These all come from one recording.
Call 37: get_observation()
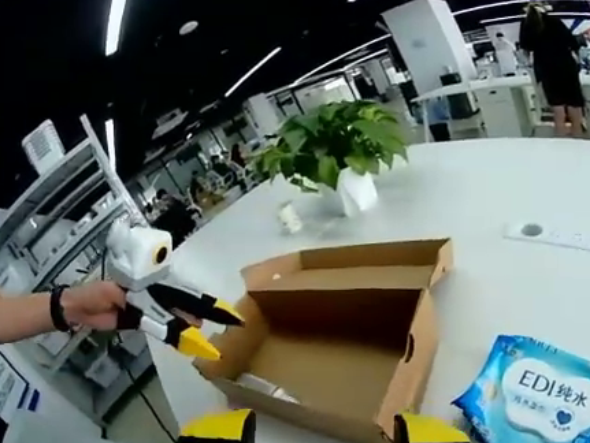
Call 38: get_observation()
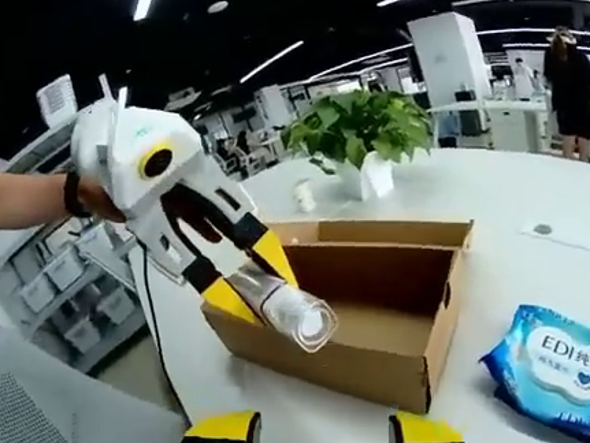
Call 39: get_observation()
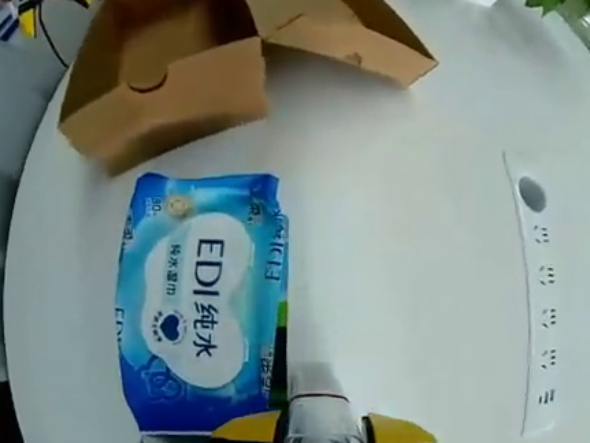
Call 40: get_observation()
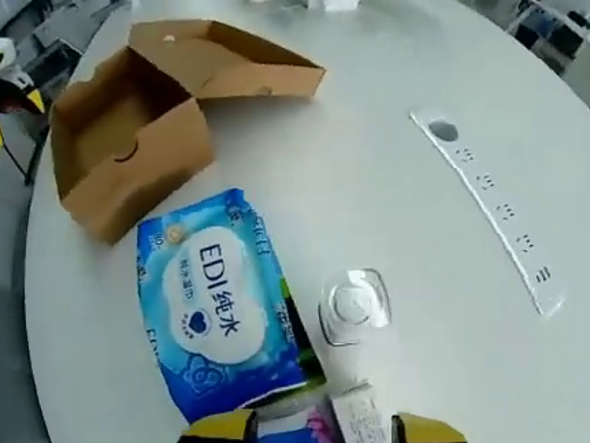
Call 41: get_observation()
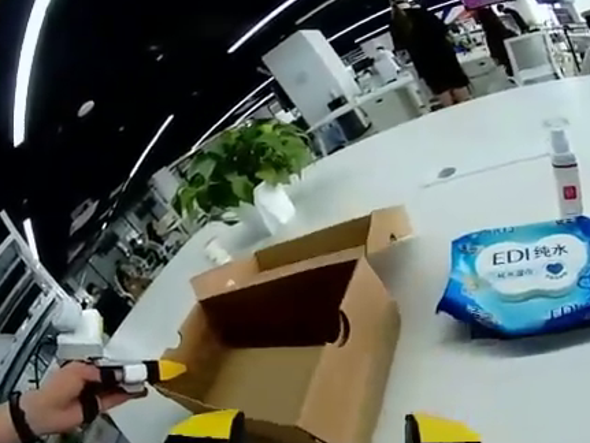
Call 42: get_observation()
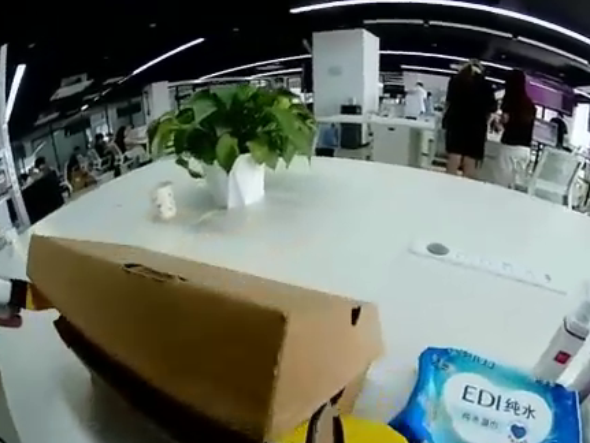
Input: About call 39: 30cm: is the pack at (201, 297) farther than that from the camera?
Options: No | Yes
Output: No
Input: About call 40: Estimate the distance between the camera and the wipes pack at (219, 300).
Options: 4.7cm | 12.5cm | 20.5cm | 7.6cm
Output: 20.5cm
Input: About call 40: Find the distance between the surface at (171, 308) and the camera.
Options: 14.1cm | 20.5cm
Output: 20.5cm
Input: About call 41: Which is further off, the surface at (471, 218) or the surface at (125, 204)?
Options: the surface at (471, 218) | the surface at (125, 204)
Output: the surface at (125, 204)
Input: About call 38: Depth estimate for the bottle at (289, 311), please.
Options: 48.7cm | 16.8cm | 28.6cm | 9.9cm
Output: 16.8cm
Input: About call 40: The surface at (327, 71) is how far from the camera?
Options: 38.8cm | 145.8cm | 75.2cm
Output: 38.8cm
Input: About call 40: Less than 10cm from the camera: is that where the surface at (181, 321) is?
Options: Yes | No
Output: No
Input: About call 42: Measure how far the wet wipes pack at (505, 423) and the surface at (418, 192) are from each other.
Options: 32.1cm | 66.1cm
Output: 66.1cm
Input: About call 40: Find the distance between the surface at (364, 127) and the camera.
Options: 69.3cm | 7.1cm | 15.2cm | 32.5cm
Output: 32.5cm
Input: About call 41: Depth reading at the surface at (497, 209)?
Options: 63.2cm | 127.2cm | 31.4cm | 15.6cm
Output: 31.4cm
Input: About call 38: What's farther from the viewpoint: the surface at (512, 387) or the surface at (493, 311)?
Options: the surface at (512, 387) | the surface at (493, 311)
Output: the surface at (493, 311)
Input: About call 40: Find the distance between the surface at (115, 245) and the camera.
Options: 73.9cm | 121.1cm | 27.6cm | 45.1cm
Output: 27.6cm
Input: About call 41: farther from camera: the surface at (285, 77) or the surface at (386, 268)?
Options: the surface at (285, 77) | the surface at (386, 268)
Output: the surface at (285, 77)
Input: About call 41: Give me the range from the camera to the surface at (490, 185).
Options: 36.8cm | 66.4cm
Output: 36.8cm
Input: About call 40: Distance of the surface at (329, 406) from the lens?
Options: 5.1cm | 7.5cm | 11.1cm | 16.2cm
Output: 16.2cm
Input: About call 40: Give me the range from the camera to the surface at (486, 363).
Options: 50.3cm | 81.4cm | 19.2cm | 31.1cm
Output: 19.2cm
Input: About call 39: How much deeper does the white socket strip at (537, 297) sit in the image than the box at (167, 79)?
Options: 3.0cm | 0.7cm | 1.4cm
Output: 3.0cm
